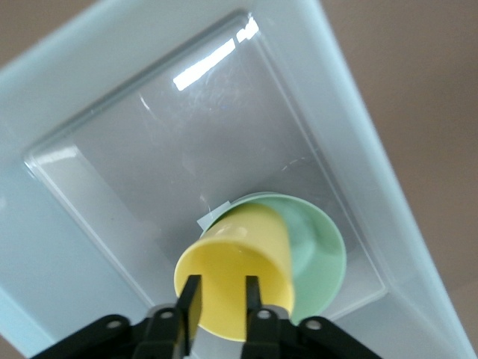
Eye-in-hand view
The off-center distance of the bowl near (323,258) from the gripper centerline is 3 in right.
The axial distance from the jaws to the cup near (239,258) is 4 in.
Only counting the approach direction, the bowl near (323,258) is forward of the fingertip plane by 3 in.
